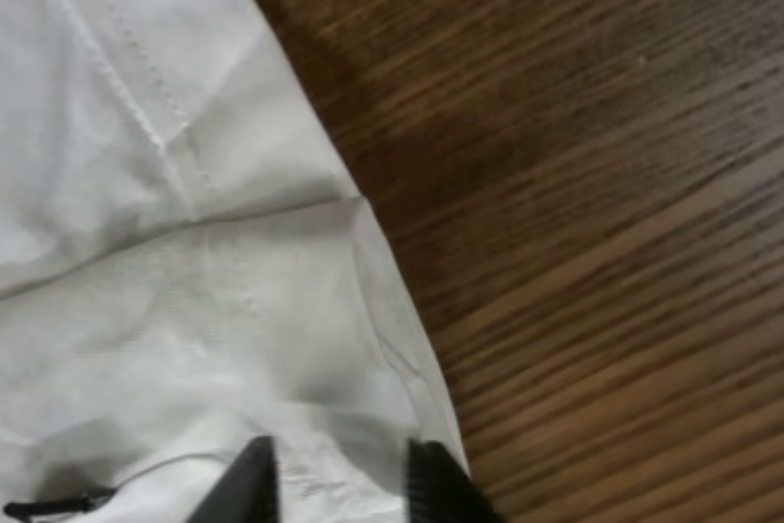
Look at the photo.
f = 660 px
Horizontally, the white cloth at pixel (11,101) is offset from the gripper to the left.
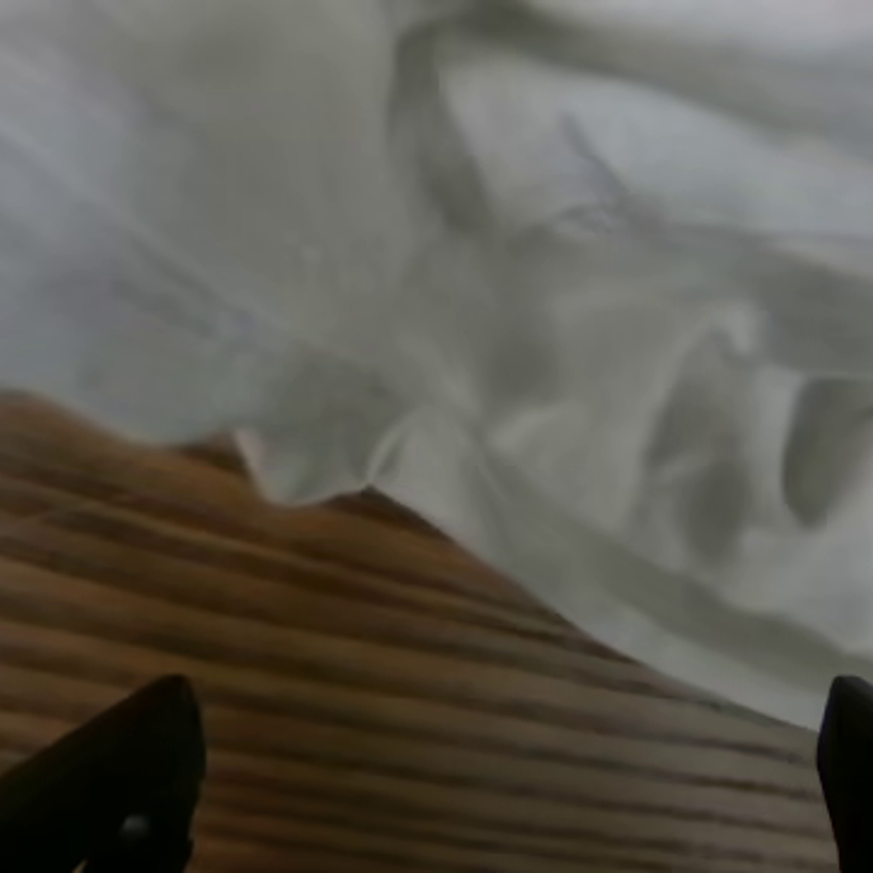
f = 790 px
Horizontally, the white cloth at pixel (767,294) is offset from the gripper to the right.
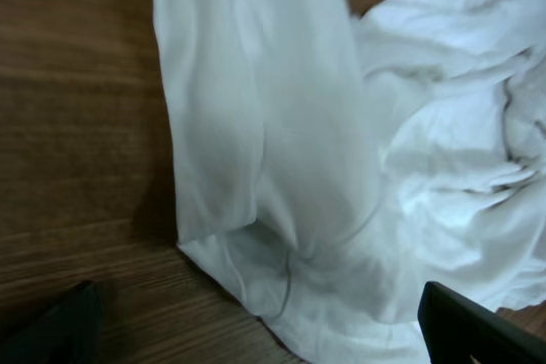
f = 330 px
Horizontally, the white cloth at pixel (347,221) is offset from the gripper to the right.
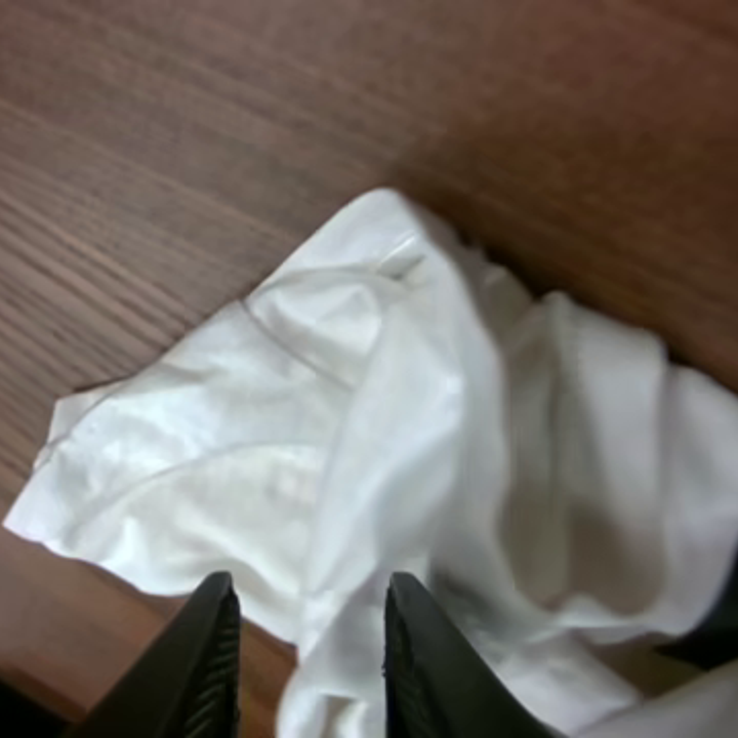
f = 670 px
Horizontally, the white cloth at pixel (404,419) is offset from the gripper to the right.
